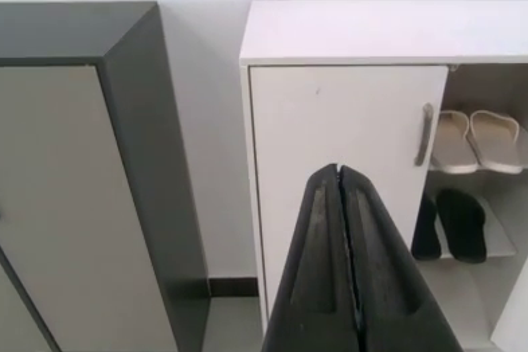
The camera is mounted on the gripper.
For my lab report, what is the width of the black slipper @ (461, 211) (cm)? around 7.5 centimeters
